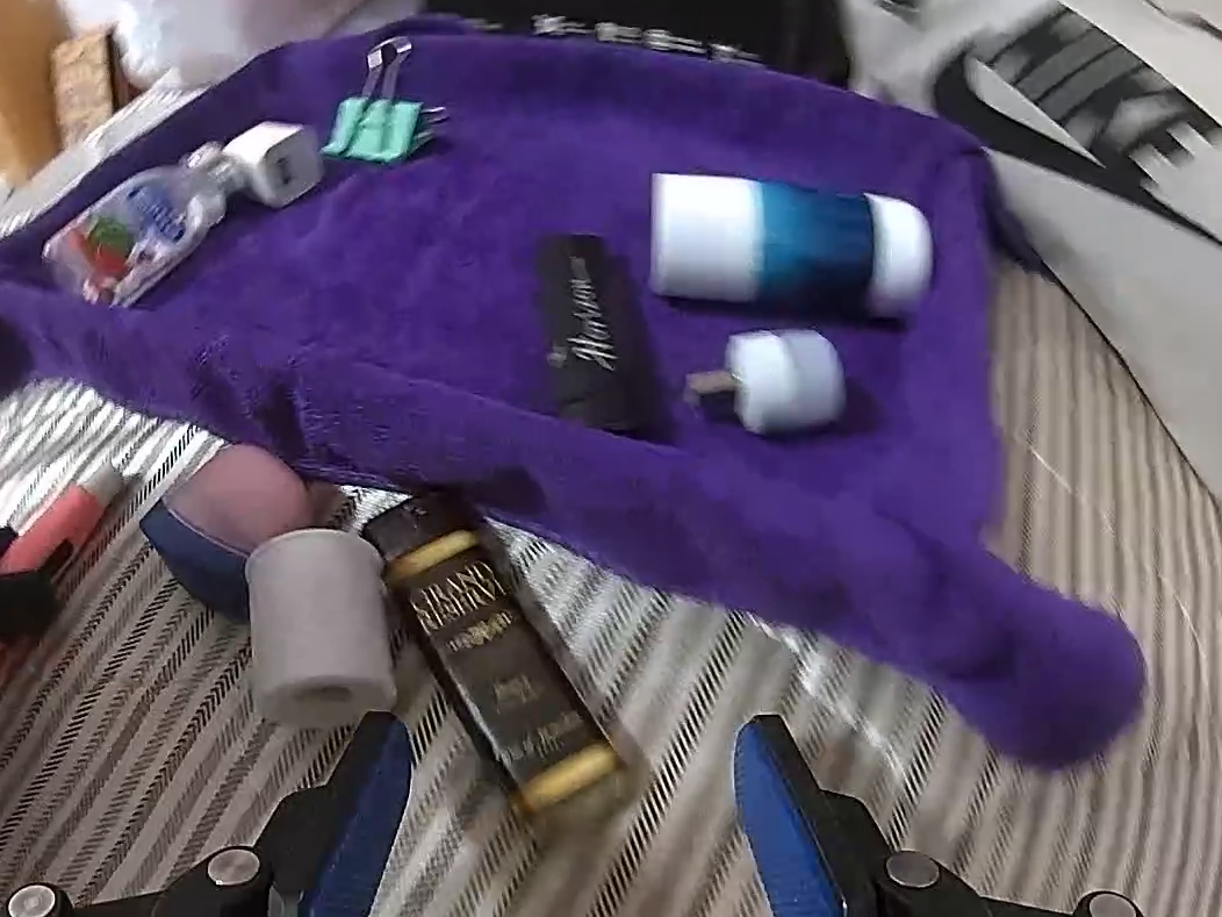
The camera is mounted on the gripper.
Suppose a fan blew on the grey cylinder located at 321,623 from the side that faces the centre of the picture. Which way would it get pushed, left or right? left
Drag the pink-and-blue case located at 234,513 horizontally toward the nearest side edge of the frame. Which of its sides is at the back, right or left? right
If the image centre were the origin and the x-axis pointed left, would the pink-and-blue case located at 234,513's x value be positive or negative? positive
